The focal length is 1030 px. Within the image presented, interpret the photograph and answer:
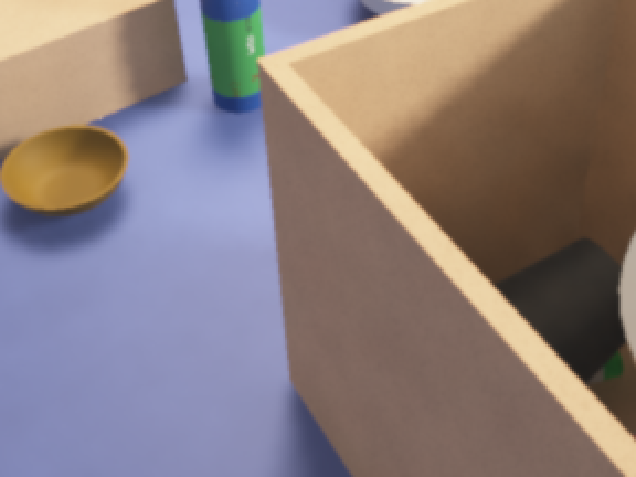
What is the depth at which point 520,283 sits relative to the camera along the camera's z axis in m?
0.51

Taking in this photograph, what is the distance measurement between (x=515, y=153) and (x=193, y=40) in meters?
0.38

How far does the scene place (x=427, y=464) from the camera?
43.0 cm

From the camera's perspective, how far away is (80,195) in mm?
701

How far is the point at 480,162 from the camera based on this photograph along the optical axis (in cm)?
53.4

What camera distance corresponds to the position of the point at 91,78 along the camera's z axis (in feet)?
2.43

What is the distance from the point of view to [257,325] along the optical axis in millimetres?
618

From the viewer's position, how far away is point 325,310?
1.566 feet

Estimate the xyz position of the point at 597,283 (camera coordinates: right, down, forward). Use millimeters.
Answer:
(133, 21, 497)

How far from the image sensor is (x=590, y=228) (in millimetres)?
606

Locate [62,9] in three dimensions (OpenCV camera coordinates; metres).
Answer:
(-0.183, -0.164, 0.730)
